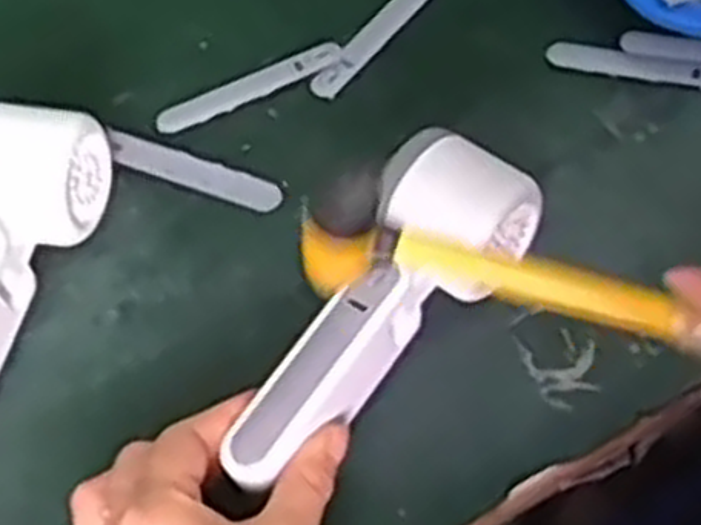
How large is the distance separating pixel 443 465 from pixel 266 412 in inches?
2.99

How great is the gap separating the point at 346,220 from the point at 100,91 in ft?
0.90

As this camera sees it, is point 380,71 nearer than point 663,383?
No

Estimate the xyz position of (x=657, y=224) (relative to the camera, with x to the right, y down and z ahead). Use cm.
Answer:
(14.0, -1.7, 52.5)

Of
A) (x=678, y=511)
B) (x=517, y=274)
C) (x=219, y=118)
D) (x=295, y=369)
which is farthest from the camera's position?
(x=678, y=511)

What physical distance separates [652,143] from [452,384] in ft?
0.52

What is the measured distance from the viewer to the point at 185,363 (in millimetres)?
508

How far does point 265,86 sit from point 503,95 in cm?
11.8

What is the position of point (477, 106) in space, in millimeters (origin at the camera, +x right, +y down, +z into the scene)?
(62, -77, 574)

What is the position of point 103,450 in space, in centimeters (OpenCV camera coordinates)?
(-9.7, 7.4, 48.9)

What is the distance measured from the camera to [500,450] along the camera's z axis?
0.47 meters

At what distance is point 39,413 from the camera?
0.51 m

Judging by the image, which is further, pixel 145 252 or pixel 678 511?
pixel 678 511

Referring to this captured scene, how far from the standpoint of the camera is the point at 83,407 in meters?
0.51

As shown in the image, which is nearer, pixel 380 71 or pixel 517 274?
pixel 517 274

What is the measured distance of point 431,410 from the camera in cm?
48.0

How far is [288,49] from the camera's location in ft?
1.96

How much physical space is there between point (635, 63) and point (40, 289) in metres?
0.30

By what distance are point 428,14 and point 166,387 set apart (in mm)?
239

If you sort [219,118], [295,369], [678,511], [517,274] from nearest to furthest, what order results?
[517,274] < [295,369] < [219,118] < [678,511]

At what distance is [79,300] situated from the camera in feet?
1.75

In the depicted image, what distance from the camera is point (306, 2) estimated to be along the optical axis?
0.62 m

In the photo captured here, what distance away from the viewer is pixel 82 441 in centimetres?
49.4
